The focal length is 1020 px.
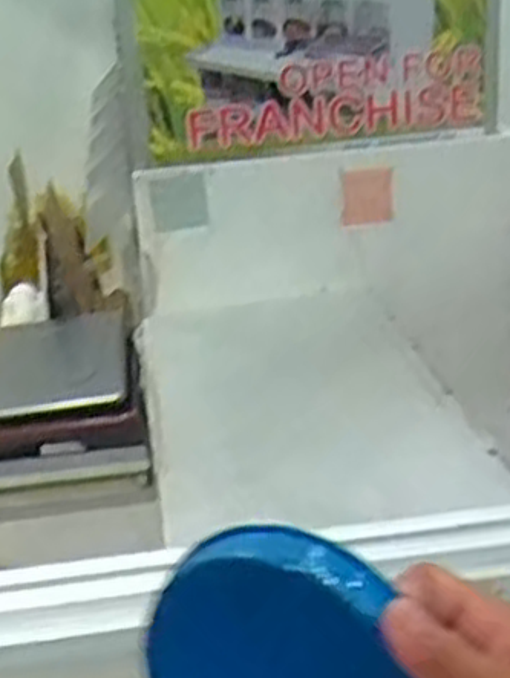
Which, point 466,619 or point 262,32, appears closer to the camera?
point 466,619

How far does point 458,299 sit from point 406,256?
0.316 feet

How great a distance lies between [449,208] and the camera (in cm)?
143.9

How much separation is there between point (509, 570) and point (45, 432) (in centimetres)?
99.0

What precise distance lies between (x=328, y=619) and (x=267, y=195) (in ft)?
3.288

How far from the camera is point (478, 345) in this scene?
4.757 ft

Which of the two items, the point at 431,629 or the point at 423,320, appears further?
the point at 423,320

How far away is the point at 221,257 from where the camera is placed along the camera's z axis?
1.426 metres

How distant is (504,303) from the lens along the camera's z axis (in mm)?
1495

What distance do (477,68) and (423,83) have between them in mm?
72

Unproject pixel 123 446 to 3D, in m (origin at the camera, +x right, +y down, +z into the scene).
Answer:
(-0.197, 0.159, 1.527)

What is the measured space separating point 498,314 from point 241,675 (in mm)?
1123

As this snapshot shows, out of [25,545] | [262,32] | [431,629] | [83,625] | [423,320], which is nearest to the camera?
[431,629]

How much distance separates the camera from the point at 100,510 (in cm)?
156.3

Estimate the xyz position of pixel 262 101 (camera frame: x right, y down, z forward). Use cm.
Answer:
(1.0, -31.6, 134.1)

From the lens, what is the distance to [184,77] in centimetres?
131.2

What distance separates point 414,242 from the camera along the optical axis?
4.723 ft

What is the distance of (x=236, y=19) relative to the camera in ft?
4.224

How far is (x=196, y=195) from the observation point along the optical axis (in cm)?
136.7

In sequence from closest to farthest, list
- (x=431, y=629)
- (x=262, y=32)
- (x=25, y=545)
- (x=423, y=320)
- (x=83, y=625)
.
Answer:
1. (x=431, y=629)
2. (x=83, y=625)
3. (x=262, y=32)
4. (x=423, y=320)
5. (x=25, y=545)

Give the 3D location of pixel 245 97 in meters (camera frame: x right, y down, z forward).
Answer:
(-0.012, -0.320, 1.332)

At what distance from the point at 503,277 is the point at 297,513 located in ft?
2.195
